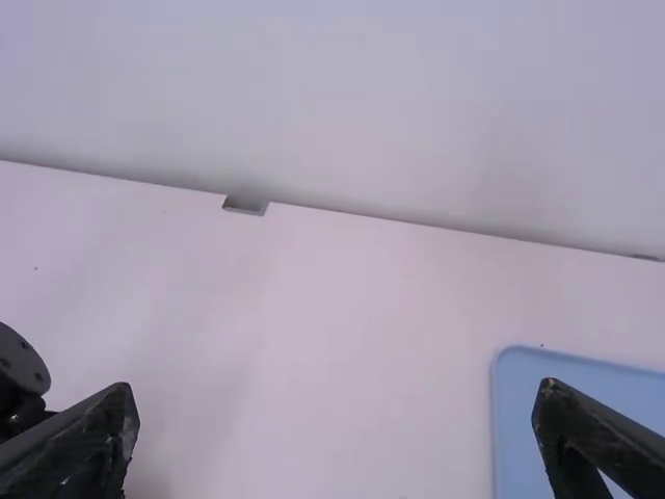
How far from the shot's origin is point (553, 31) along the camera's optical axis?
1.268 feet

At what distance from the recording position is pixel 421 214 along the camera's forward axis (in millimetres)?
602

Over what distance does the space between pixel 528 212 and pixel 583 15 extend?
0.252 m

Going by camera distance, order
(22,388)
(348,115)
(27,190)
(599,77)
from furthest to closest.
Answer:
1. (27,190)
2. (348,115)
3. (599,77)
4. (22,388)

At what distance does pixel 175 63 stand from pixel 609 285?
0.618 m

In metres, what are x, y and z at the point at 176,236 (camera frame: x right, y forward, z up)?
(-0.216, 0.558, 0.025)

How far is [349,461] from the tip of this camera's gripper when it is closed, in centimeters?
33.9

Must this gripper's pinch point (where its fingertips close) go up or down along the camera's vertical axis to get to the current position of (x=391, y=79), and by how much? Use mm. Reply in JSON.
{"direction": "up", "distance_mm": 230}

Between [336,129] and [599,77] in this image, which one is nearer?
[599,77]

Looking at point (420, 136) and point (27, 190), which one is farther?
point (27, 190)

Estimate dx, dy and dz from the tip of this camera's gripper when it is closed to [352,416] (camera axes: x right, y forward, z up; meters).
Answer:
(0.019, 0.322, -0.131)

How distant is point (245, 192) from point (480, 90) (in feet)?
1.193

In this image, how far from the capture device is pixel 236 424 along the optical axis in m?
0.409

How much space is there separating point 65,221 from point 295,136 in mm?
347

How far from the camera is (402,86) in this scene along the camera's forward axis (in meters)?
0.458

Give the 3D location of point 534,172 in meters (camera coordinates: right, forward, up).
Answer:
(0.253, 0.510, 0.104)

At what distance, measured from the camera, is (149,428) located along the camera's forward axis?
1.325ft

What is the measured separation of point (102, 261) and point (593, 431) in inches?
22.66

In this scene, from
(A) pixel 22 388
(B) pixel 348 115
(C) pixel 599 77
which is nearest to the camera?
(A) pixel 22 388

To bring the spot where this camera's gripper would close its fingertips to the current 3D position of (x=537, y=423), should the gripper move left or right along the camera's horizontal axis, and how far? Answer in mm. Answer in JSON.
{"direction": "right", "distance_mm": 47}

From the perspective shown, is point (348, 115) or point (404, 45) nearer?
point (404, 45)

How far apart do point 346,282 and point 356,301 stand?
0.103 feet

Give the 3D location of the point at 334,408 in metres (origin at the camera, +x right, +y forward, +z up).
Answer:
(0.000, 0.422, -0.159)

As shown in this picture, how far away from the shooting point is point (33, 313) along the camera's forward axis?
0.479 metres

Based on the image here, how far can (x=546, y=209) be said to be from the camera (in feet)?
1.805

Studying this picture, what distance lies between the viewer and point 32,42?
50.5cm

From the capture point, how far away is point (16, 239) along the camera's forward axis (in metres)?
0.547
